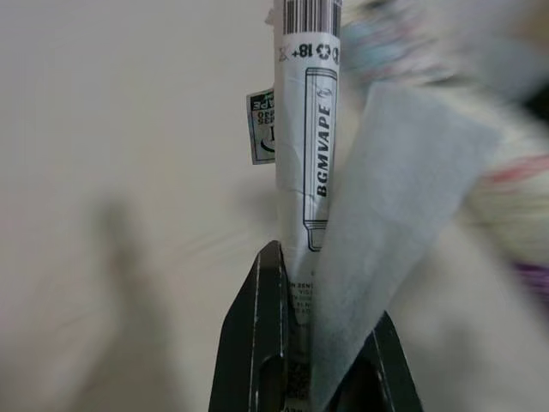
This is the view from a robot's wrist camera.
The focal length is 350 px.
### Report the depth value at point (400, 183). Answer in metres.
0.068

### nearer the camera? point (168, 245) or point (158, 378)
point (158, 378)

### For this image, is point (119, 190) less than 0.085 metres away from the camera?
nope

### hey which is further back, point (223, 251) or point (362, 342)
point (223, 251)

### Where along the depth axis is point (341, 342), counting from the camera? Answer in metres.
0.066

